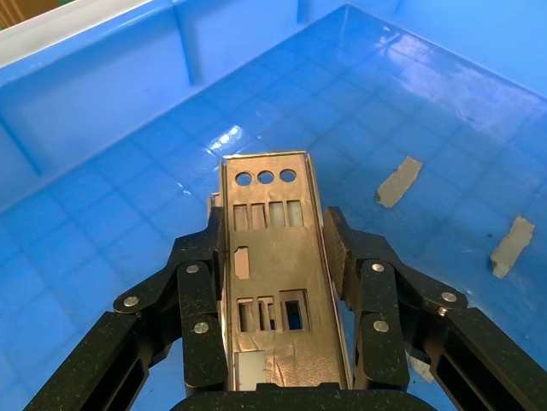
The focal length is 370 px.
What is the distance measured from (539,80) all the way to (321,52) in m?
0.17

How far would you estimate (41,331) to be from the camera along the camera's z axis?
183 mm

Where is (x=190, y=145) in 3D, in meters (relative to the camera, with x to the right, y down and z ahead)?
(-0.059, -0.042, 0.260)

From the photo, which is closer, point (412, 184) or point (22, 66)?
point (22, 66)

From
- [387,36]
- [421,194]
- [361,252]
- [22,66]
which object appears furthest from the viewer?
[387,36]

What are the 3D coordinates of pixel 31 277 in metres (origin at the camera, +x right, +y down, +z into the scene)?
(-0.136, 0.041, 0.199)

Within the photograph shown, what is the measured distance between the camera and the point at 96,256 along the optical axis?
0.21 metres

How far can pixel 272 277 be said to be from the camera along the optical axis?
0.16m

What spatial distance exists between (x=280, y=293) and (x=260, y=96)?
0.18m

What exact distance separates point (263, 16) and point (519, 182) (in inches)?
8.63

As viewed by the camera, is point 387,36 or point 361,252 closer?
point 361,252

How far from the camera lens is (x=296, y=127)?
0.27 meters

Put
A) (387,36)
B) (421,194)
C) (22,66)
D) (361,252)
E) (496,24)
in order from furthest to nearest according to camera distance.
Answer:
1. (387,36)
2. (496,24)
3. (421,194)
4. (22,66)
5. (361,252)

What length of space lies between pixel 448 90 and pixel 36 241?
1.025 feet

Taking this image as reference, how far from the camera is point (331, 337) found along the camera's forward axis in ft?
0.47

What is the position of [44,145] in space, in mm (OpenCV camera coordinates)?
(-141, -37, 220)

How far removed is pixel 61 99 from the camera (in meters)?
0.21

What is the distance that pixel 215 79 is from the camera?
0.30 metres

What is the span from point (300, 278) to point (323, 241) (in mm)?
21

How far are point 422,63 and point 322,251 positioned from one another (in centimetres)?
23.0

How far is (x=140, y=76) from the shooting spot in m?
0.24

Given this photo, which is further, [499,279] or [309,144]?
[309,144]

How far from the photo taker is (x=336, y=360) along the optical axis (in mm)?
140
